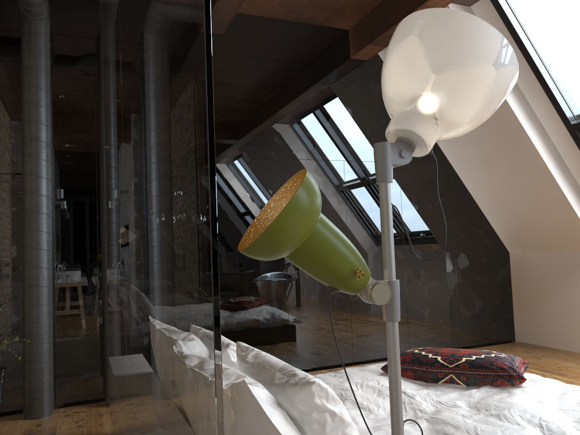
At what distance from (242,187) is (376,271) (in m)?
1.62

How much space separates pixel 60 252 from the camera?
156 inches

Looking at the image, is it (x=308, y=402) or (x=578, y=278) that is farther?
(x=578, y=278)

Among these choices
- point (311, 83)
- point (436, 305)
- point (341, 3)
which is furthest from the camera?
point (436, 305)

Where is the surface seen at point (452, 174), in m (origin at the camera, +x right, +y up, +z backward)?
(1.79, 0.47, -5.54)

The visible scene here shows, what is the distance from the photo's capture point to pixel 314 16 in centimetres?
483

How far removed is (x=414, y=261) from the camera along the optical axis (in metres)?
5.26

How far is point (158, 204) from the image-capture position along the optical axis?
3.64 feet

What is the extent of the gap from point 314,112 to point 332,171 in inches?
23.5

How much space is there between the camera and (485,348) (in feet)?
17.7

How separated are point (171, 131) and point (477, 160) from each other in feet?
15.7

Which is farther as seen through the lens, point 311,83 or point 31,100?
point 311,83

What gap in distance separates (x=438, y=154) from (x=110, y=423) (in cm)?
411

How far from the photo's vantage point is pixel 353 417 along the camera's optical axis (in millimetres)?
2130

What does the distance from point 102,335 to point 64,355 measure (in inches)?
12.4

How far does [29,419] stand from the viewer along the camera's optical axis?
3.58 metres

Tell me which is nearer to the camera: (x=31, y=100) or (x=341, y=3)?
(x=31, y=100)

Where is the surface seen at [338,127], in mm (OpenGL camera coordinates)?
(485, 904, -5025)

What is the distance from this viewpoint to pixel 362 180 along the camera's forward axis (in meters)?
5.09

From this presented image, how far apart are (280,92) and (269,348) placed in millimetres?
2403

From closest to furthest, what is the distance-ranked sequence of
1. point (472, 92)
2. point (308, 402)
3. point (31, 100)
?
point (472, 92)
point (308, 402)
point (31, 100)

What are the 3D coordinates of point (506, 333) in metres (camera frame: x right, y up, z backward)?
(2.44, -1.31, -5.67)

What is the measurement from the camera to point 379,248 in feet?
16.7
